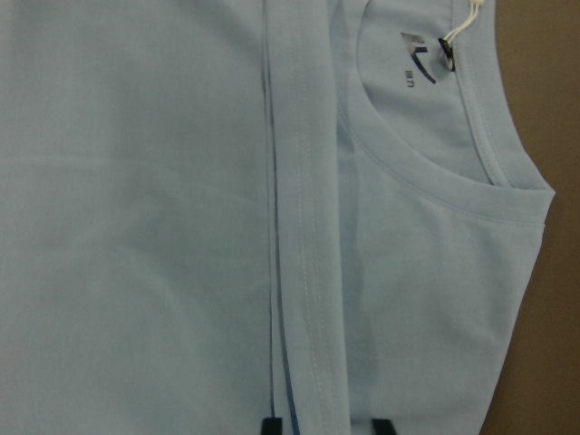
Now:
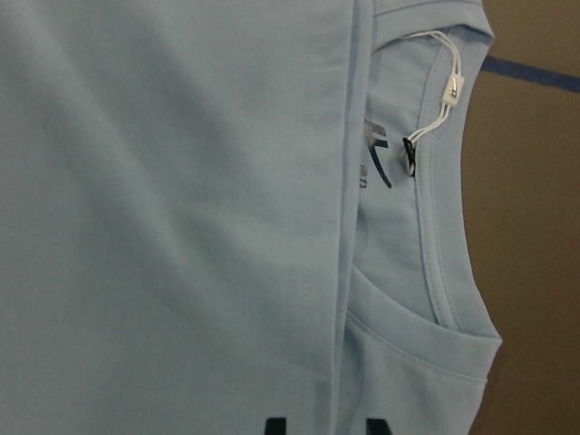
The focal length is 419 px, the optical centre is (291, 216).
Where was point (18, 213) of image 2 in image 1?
[151, 154]
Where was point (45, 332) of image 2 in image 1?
[186, 233]
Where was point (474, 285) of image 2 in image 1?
[522, 150]
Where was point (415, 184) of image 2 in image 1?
[456, 76]
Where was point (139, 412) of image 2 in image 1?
[263, 280]
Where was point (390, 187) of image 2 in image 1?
[434, 83]
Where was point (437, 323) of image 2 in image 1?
[492, 184]
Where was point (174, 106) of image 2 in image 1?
[247, 55]
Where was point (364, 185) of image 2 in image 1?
[412, 85]
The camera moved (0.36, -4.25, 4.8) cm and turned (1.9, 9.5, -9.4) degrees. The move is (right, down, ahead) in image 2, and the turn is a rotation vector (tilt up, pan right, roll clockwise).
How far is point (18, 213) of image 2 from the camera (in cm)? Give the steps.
In image 1: (151, 154)
Lens distortion: small
Without the rotation = (151, 154) rotated by (-1.9, -9.5, 9.4) degrees = (82, 135)
Parallax in y = 135 − 213 = -78 px
Pixels from centre = 135 − 216 = -81 px
Depth = (focal length × move down − pixels from centre × move ahead) / parallax = (419 × (-4.25) − (-81) × 4.8) / (-78) = (-1780.75 − (-388.8)) / (-78) = -1391.95 / (-78) = 17.8 cm
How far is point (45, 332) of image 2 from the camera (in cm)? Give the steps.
In image 1: (186, 233)
Lens distortion: small
Without the rotation = (186, 233) rotated by (-1.9, -9.5, 9.4) degrees = (106, 224)
Parallax in y = 224 − 332 = -108 px
Pixels from centre = 224 − 216 = 8 px
Depth = (focal length × move down − pixels from centre × move ahead) / parallax = (419 × (-4.25) − 8 × 4.8) / (-108) = (-1780.75 − 38.4) / (-108) = -1819.15 / (-108) = 16.8 cm
